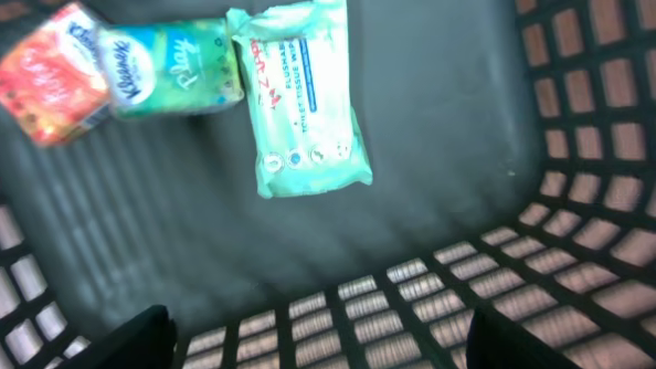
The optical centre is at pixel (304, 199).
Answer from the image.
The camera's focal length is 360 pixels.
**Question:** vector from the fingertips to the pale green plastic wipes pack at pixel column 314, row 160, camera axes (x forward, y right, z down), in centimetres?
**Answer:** (14.2, 0.7, -5.9)

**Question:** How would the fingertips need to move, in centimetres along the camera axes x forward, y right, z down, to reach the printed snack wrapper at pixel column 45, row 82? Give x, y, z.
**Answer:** (11.5, -15.2, -10.3)

